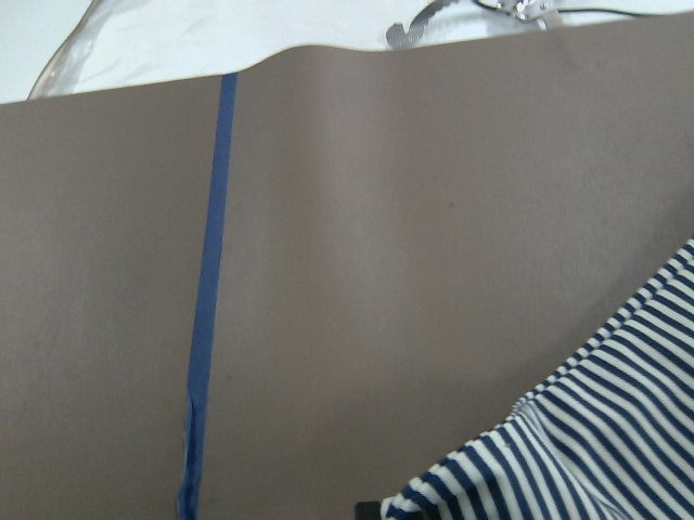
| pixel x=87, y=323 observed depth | 25 cm |
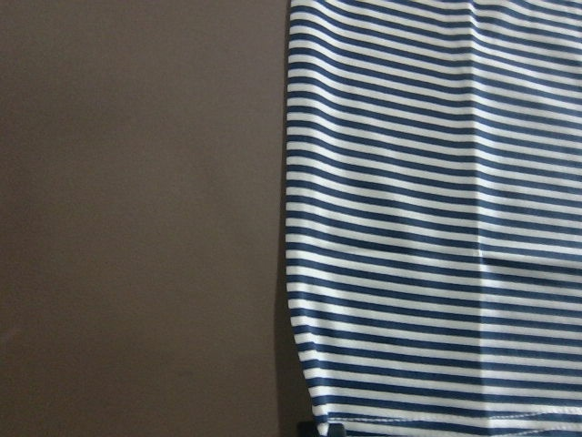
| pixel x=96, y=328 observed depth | 16 cm |
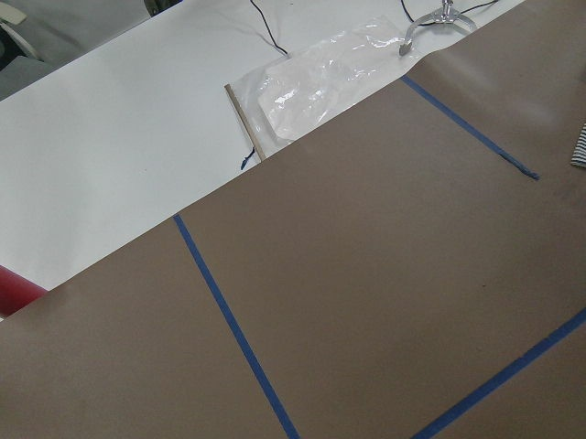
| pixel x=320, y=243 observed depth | 53 cm |
